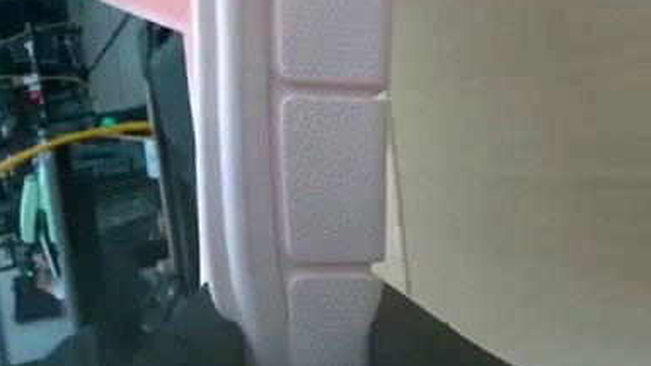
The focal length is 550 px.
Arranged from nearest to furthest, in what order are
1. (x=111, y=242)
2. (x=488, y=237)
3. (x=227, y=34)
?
1. (x=227, y=34)
2. (x=488, y=237)
3. (x=111, y=242)

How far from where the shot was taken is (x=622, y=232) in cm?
13.0

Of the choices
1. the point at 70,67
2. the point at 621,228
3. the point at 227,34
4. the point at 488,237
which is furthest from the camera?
the point at 70,67

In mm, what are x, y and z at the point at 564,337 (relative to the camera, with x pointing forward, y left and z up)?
(148, -58, -38)

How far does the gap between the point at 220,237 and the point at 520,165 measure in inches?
3.88

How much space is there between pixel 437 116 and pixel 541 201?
0.139 feet

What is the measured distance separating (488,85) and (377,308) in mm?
91

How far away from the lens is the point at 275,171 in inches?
3.00

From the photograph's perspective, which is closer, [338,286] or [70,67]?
[338,286]

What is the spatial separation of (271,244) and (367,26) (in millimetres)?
33

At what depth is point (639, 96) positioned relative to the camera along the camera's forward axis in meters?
0.122

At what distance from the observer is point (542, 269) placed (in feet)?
0.493

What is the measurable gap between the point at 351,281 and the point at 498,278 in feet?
0.318

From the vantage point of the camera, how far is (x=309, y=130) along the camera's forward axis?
7.6 cm

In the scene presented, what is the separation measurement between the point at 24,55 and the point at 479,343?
629.5 centimetres

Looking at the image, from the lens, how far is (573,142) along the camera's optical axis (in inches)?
5.37

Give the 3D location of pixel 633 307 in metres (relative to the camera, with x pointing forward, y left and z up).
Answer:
(0.131, -0.065, -0.027)

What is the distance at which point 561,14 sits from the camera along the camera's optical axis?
13.3 cm

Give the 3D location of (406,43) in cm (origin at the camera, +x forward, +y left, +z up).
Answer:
(18.3, -2.5, 4.5)

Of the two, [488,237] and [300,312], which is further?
[488,237]

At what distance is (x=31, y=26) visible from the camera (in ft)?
17.715

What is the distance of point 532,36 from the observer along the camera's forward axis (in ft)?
0.462

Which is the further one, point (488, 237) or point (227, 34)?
point (488, 237)
